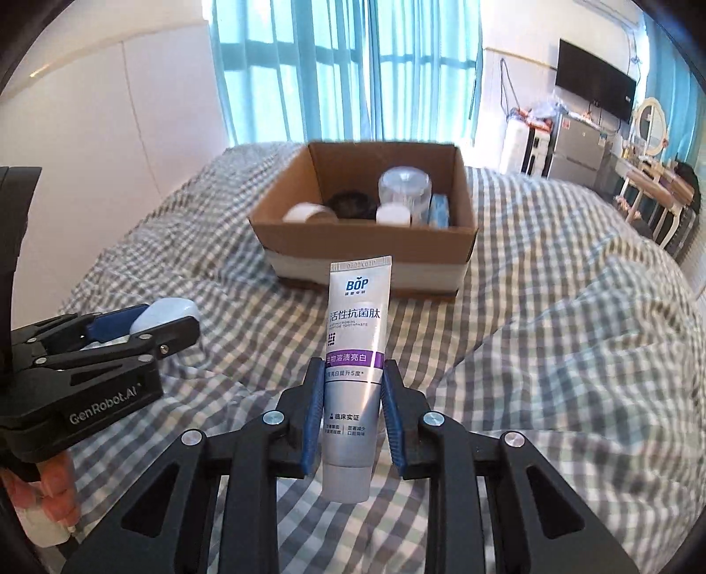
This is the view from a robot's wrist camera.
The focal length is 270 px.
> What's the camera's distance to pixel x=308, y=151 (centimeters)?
35.2 centimeters.
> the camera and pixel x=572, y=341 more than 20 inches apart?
No.
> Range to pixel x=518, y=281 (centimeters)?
28.2 centimeters.
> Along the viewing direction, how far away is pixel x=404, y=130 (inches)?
79.8 inches.
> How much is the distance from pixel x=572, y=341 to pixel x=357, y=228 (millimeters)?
232 millimeters.
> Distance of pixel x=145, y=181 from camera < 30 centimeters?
No.
